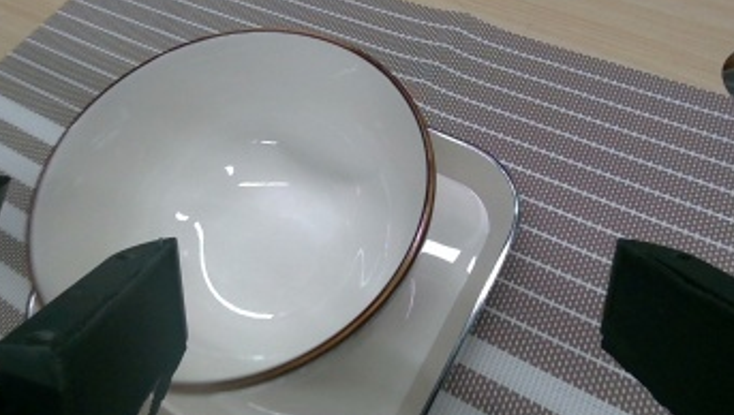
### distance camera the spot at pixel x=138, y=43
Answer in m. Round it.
0.26 metres

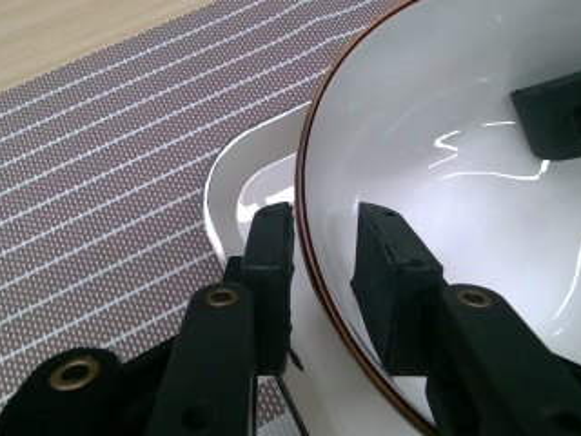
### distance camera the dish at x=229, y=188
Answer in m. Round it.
0.15 metres

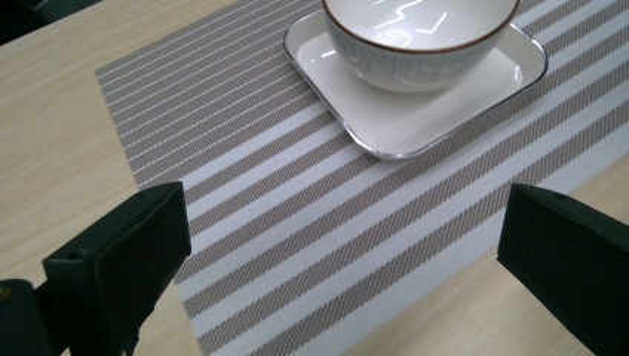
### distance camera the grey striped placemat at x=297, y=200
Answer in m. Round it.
0.21 metres

